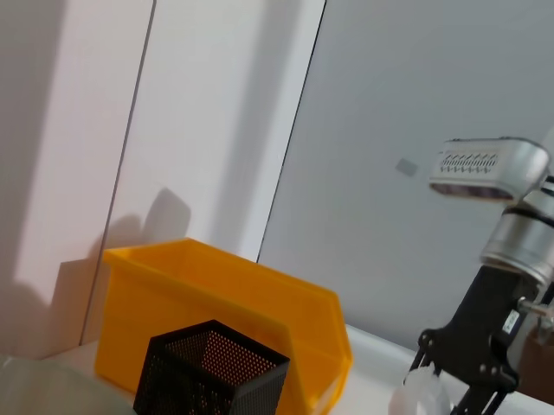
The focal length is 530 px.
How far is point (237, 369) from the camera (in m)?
0.390
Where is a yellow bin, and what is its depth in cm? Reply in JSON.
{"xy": [171, 285], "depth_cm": 44.3}
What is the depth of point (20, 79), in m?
0.375
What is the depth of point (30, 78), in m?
0.382
